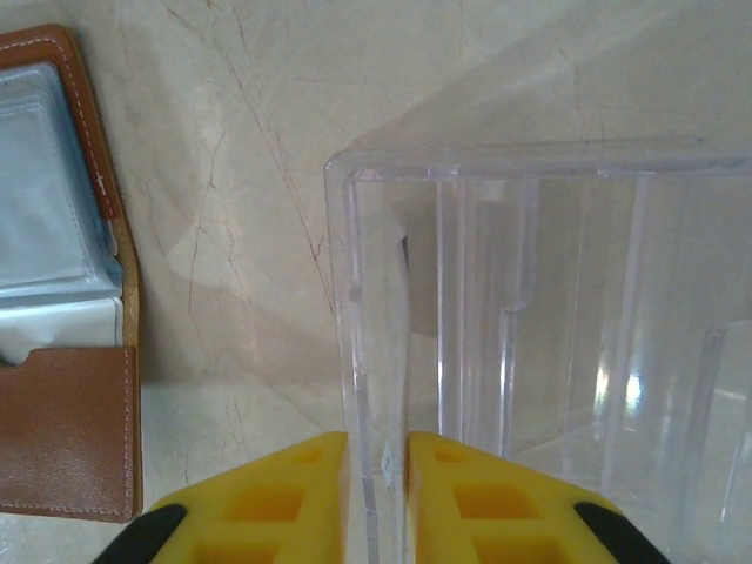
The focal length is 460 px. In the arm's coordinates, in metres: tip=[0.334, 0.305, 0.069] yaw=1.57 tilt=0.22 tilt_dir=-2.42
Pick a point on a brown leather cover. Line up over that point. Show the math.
Brown leather cover: pixel (72, 400)
Spot straight below the gripper: (402, 345)
Error right in the picture ≈ -0.112 m
Error up in the picture ≈ -0.021 m
Picture right, in the arm's axes = (cos(yaw), sin(yaw)) = (cos(1.57), sin(1.57)) = (0.001, 1.000)
Picture up, in the arm's axes = (-sin(yaw), cos(yaw)) = (-1.000, 0.001)
Move = error right × picture right + error up × picture up = -0.112 × (0.001, 1.000) + (-0.021) × (-1.000, 0.001) = (0.021, -0.112) m
New position = tip + move = (0.334, 0.305) + (0.021, -0.112) = (0.355, 0.193) m
Length of the move = √(0.021² + (-0.112)²) = 0.114 m
Lined up before moving (within 0.02 m)? 0.114 ≥ 0.02, so no
